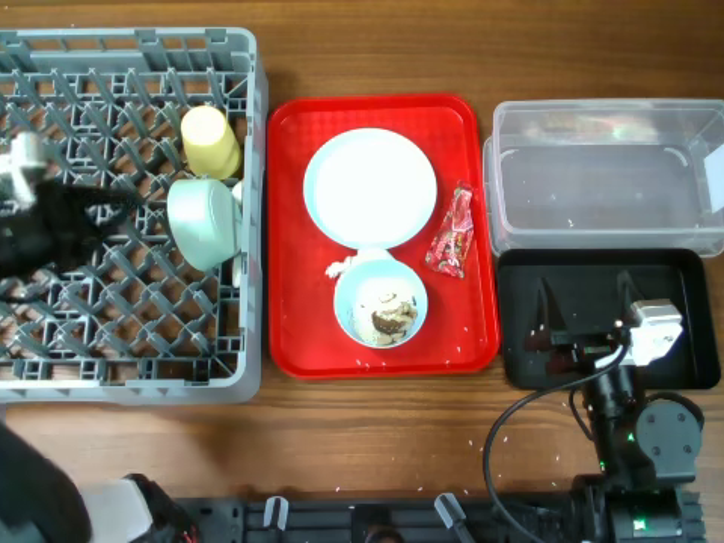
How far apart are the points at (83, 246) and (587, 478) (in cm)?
56.5
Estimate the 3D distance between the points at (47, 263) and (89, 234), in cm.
4.8
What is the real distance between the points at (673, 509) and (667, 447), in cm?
9.3
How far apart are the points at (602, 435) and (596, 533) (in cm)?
9.1
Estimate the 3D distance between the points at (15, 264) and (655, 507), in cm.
63.6
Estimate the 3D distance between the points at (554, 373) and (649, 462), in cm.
14.7
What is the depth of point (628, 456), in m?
0.623
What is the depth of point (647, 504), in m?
0.642
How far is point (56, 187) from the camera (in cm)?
65.0
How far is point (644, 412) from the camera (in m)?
0.596
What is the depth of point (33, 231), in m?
0.648
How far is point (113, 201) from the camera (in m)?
0.722
